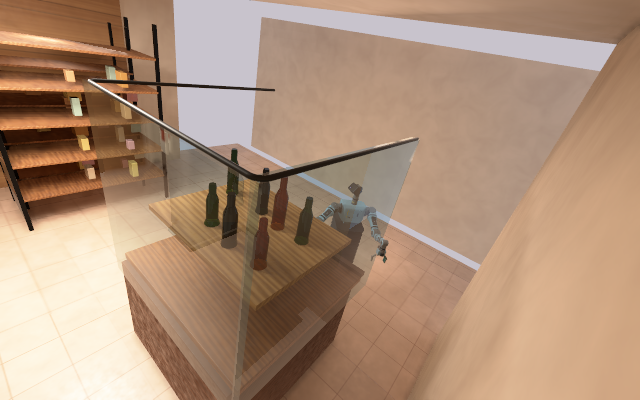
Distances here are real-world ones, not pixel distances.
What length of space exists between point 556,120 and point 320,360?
4.374 meters

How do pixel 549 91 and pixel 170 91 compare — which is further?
pixel 170 91

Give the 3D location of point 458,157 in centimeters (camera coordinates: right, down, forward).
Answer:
(236.1, -72.4, 466.3)

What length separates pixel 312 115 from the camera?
249.09 inches

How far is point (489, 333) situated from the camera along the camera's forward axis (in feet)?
3.215

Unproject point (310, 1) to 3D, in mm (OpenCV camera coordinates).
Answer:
(-103, -2157, 2973)

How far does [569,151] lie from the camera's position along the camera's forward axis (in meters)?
1.415

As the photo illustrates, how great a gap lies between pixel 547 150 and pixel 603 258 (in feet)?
14.686

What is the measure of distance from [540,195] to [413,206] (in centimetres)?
388.9

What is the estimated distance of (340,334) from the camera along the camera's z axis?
3.101 metres

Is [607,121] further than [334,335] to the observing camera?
No

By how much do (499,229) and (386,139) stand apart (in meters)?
2.516

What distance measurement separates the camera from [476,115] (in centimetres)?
434.5

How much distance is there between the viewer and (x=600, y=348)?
369mm

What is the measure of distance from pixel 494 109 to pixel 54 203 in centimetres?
679.1

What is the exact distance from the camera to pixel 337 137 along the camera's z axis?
6.062m

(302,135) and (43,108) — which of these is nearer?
(43,108)

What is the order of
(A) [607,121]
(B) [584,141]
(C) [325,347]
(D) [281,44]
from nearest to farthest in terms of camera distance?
1. (A) [607,121]
2. (B) [584,141]
3. (C) [325,347]
4. (D) [281,44]

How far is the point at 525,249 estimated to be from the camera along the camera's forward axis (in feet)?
3.803

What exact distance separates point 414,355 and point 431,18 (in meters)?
3.425

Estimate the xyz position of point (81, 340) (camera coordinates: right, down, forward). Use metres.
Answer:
(-2.193, 1.292, 2.516)

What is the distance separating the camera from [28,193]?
348.3cm

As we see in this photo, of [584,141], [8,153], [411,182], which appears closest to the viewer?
[584,141]
